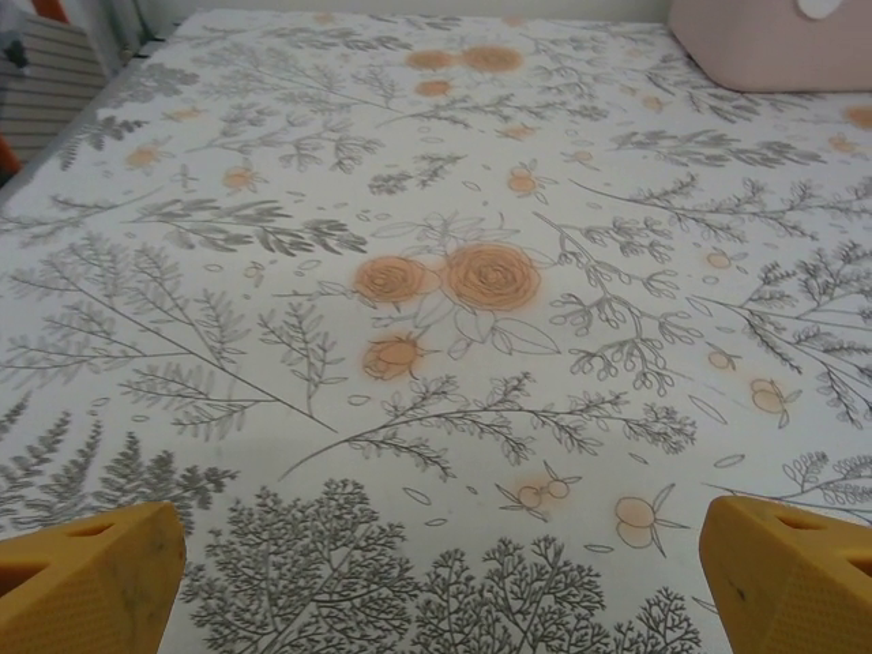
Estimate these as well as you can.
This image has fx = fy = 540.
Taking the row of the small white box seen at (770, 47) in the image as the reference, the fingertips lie below it.
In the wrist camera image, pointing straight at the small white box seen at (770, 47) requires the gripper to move up.
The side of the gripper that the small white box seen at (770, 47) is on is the right.
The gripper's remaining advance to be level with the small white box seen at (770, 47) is 26.5 cm.
